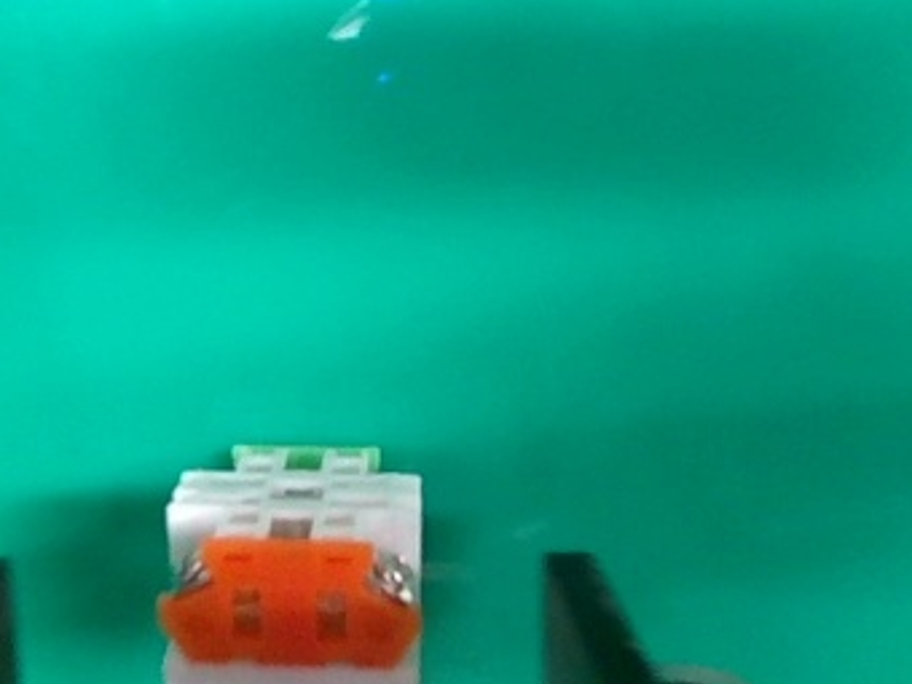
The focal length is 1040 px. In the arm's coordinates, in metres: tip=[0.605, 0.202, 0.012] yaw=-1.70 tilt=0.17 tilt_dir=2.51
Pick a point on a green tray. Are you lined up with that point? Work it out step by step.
Green tray: pixel (580, 49)
Going straight down, the gripper lands at: (280, 635)
Offset right in the picture ≈ 0.046 m
Offset up in the picture ≈ 0.091 m
Picture right, in the arm's axes = (cos(yaw), sin(yaw)) = (cos(-1.70), sin(-1.70)) = (-0.129, -0.992)
Picture up, in the arm's axes = (-sin(yaw), cos(yaw)) = (0.992, -0.129)
Move = offset right × picture right + offset up × picture up = 0.046 × (-0.129, -0.992) + 0.091 × (0.992, -0.129) = (0.084, -0.057) m
Goal = tip + move = (0.605, 0.202) + (0.084, -0.057) = (0.689, 0.145) m
Length of the move = √(0.084² + (-0.057)²) = 0.102 m
Lined up (within 0.02 m)? 0.102 ≥ 0.02, so no
